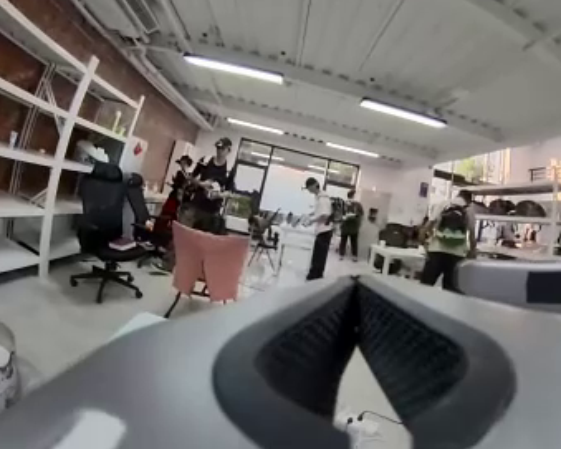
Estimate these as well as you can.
Range to the spot at pixel (x=341, y=37)? Roughly is fine. Tell me briefly.
The spot at pixel (x=341, y=37) sits 2.0 m from the camera.
Say how far the spot at pixel (x=129, y=101) is from the spot at pixel (x=469, y=37). Roughly is fine. Answer in a sentence.
Going straight from the spot at pixel (x=129, y=101) to the spot at pixel (x=469, y=37) covers 3.7 m.
is the spot at pixel (x=442, y=72) closer than 4.3 m to the camera
yes
Which object lies further away from the lens, the spot at pixel (x=512, y=125) or the spot at pixel (x=469, y=37)? Answer in a sentence.
Between the spot at pixel (x=469, y=37) and the spot at pixel (x=512, y=125), the one that lies farther from the camera is the spot at pixel (x=512, y=125).
Given the spot at pixel (x=129, y=101) and the spot at pixel (x=174, y=284), return the one closer to the camera. Answer in a sentence.
Of the spot at pixel (x=129, y=101) and the spot at pixel (x=174, y=284), the camera is closer to the spot at pixel (x=174, y=284).
what is distance of the spot at pixel (x=212, y=275) to the camera
Roughly is fine. Answer in a sentence.
Measured from the camera, the spot at pixel (x=212, y=275) is 2.1 m away.
Between the spot at pixel (x=341, y=37) and the spot at pixel (x=442, y=72), what's the distance? Roughly is fine. Answer in a sentence.
A string stretched from the spot at pixel (x=341, y=37) to the spot at pixel (x=442, y=72) would measure 1.2 m.
